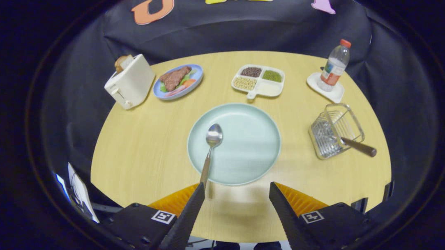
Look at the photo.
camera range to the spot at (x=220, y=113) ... 340 mm
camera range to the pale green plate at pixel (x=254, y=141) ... 287 mm
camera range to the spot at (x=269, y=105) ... 345 mm
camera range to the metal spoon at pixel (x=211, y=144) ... 297 mm
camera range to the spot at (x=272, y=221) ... 176 mm
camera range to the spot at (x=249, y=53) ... 554 mm
